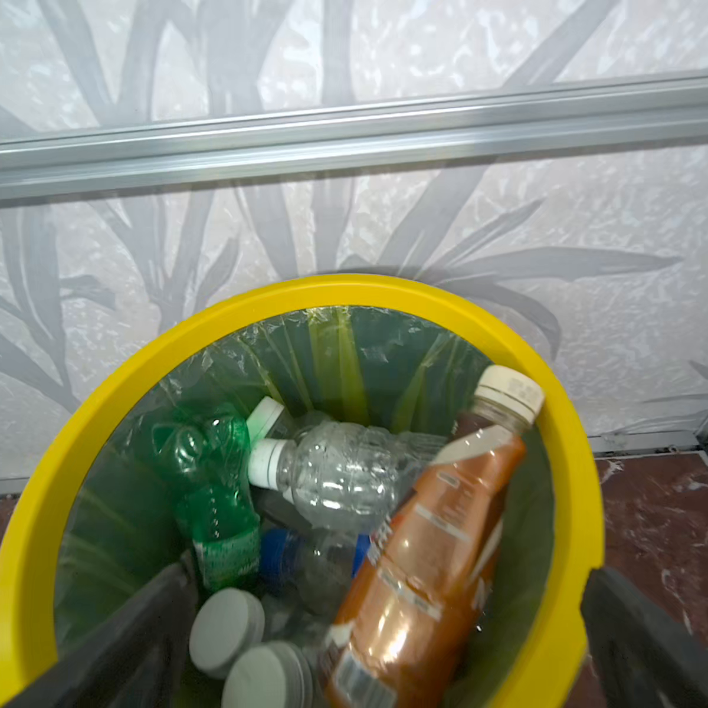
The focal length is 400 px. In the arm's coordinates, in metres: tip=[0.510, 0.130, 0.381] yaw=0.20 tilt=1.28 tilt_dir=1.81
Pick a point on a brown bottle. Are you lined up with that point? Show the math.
Brown bottle: at (412, 608)
Where the gripper would land if it went straight down: (407, 677)
Error right in the image ≈ 0.004 m
Error up in the image ≈ 0.021 m
Image right, in the arm's axes = (cos(yaw), sin(yaw)) = (cos(0.20), sin(0.20)) = (0.980, 0.199)
Image up, in the arm's axes = (-sin(yaw), cos(yaw)) = (-0.199, 0.980)
Move = error right * image right + error up * image up = 0.004 * (0.980, 0.199) + 0.021 * (-0.199, 0.980) = (0.000, 0.021) m
New position = tip + move = (0.510, 0.130) + (0.000, 0.021) = (0.510, 0.151) m
Length of the move = sqrt(0.000^2 + 0.021^2) = 0.021 m
Lined up (within 0.02 m)? 0.021 >= 0.02, so no
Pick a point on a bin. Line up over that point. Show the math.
Bin: at (522, 672)
Where the gripper would land if it went straight down: (407, 677)
Error right in the image ≈ 0.042 m
Error up in the image ≈ -0.004 m
Image right, in the arm's axes = (cos(yaw), sin(yaw)) = (cos(0.20), sin(0.20)) = (0.980, 0.199)
Image up, in the arm's axes = (-sin(yaw), cos(yaw)) = (-0.199, 0.980)
Move = error right * image right + error up * image up = 0.042 * (0.980, 0.199) + (-0.004) * (-0.199, 0.980) = (0.042, 0.004) m
New position = tip + move = (0.510, 0.130) + (0.042, 0.004) = (0.552, 0.134) m
Length of the move = sqrt(0.042^2 + 0.004^2) = 0.042 m
Lined up before moving (within 0.02 m)? 0.042 >= 0.02, so no
